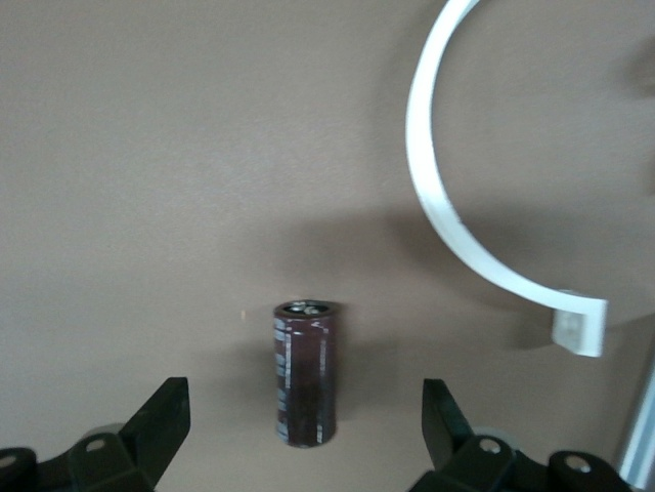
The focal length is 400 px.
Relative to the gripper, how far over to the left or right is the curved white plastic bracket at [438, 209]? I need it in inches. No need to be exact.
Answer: 2 in right.
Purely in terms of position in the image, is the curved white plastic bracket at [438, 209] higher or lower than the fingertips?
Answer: In the image, the curved white plastic bracket at [438, 209] appears higher than the fingertips.
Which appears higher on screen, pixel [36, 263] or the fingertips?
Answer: Pixel [36, 263] is higher in the photo.
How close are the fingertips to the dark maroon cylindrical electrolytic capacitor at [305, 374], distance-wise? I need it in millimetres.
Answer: 16 mm away.
